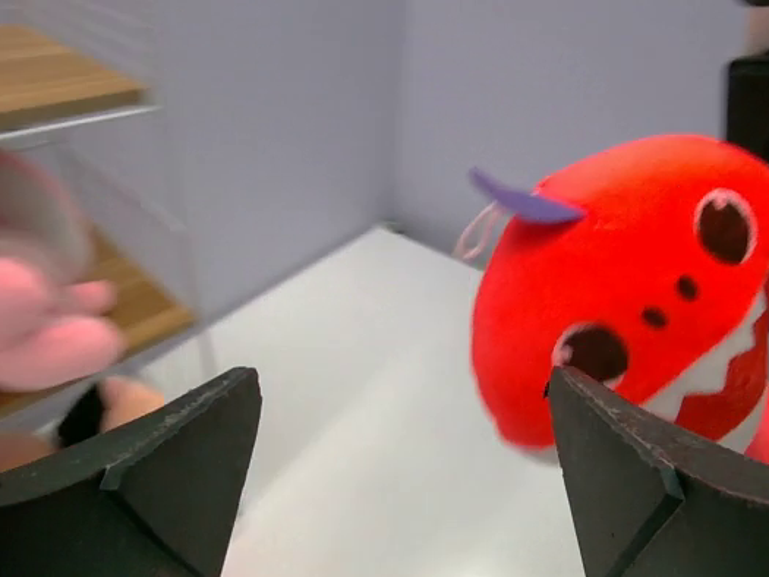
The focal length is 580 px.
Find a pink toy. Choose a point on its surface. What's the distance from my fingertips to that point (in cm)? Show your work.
Where the fingertips would meet: pixel (403, 375), depth ~ 14.9 cm
Pink toy: pixel (30, 327), depth ~ 31.6 cm
Ahead = object depth - fingertip depth = 31.6 - 14.9 = 16.7 cm
Right of the fingertips ~ -21.5 cm
Down from the fingertips ~ -0.8 cm
Straight-line distance = sqrt(ahead**2 + right**2 + down**2) = sqrt(16.7**2 + (-21.5)**2 + (-0.8)**2) = 27.2 cm
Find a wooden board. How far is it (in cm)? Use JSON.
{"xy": [16, 78], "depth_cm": 32.4}
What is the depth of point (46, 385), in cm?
35.0
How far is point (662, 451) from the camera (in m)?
0.09
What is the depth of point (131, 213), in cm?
62.1
